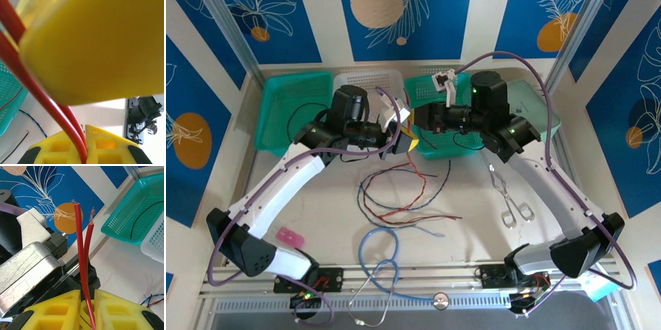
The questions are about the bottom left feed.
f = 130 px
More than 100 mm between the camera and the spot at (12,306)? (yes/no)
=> No
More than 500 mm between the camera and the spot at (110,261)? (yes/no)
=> Yes
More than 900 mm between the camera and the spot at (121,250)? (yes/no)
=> No
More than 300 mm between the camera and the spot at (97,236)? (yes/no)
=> Yes
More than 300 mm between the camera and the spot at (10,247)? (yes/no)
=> No
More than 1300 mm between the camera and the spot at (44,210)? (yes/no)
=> No
